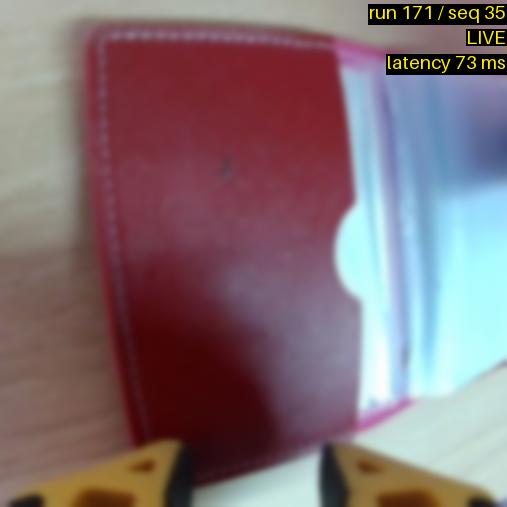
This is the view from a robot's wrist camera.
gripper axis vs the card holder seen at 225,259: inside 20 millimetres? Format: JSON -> {"result": false}
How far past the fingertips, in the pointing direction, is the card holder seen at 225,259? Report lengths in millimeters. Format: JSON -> {"result_mm": 24}
